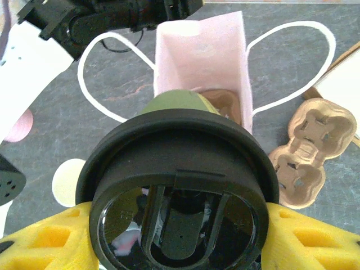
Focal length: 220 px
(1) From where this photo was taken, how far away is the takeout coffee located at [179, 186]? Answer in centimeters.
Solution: 6.9 centimeters
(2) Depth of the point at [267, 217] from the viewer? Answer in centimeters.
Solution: 7.9 centimeters
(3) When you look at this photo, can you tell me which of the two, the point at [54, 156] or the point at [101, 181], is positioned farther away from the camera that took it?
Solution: The point at [54, 156]
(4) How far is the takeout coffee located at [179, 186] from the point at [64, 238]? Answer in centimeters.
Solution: 4.0 centimeters
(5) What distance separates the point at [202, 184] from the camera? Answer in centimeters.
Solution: 6.9 centimeters
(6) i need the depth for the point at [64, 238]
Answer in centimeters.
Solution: 6.8 centimeters
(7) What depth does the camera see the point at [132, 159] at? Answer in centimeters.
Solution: 7.7 centimeters
